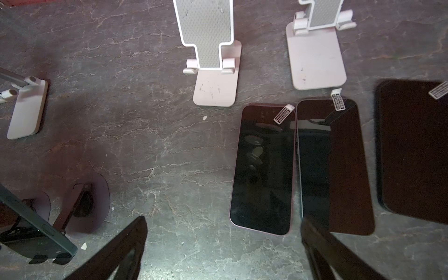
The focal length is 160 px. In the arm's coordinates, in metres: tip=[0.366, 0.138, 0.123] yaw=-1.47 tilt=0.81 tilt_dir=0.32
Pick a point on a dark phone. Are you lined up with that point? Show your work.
Dark phone: at (262, 193)
Spot straight below the gripper: (240, 210)
Gap right in the picture ≈ 0.027 m
Gap up in the picture ≈ 0.019 m
Picture right, in the arm's axes = (cos(yaw), sin(yaw)) = (cos(-1.47), sin(-1.47)) = (0.101, -0.995)
Picture up, in the arm's axes = (-sin(yaw), cos(yaw)) = (0.995, 0.101)
Move = gap right × picture right + gap up × picture up = 0.027 × (0.101, -0.995) + 0.019 × (0.995, 0.101) = (0.022, -0.025) m
New position = tip + move = (0.366, 0.138) + (0.022, -0.025) = (0.388, 0.113) m
Distance to move = √(0.022² + (-0.025)²) = 0.033 m
Lined up (within 0.02 m)? 0.033 ≥ 0.02, so no
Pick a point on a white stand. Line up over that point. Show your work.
White stand: at (318, 69)
Spot straight below the gripper: (240, 210)
Gap right in the picture ≈ 0.113 m
Gap up in the picture ≈ 0.173 m
Picture right, in the arm's axes = (cos(yaw), sin(yaw)) = (cos(-1.47), sin(-1.47)) = (0.101, -0.995)
Picture up, in the arm's axes = (-sin(yaw), cos(yaw)) = (0.995, 0.101)
Move = gap right × picture right + gap up × picture up = 0.113 × (0.101, -0.995) + 0.173 × (0.995, 0.101) = (0.184, -0.095) m
New position = tip + move = (0.366, 0.138) + (0.184, -0.095) = (0.550, 0.043) m
Distance to move = √(0.184² + (-0.095)²) = 0.207 m
Lined up to begin with (within 0.02 m)? 0.207 ≥ 0.02, so no
